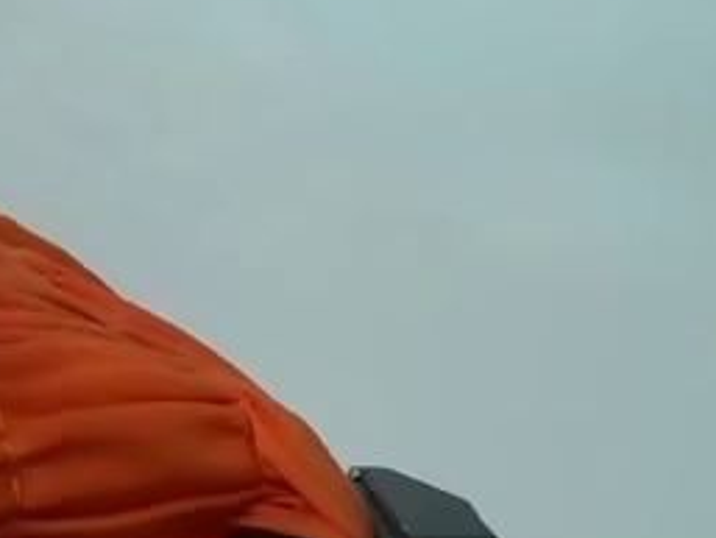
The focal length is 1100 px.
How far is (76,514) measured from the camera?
0.070 metres

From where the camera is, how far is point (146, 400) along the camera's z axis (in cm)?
7.4

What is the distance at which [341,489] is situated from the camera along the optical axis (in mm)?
75

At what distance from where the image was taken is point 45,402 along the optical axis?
0.071m

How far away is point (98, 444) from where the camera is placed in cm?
7.1

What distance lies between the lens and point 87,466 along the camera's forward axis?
0.232 feet

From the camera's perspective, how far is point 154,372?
7.6 cm

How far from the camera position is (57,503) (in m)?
0.070

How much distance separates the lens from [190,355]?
0.266 feet
